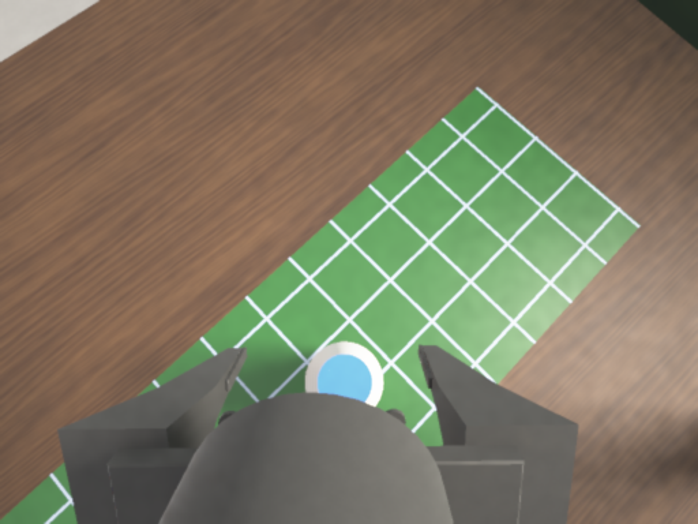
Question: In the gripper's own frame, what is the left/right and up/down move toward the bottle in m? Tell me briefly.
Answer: The move is 0.00m right and 0.04m down.

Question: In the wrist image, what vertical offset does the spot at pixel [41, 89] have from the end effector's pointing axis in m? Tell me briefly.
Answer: Estimate: 0.13m up.

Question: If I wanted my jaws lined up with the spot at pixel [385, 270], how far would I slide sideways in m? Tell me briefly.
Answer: My estimate is 0.04m right.

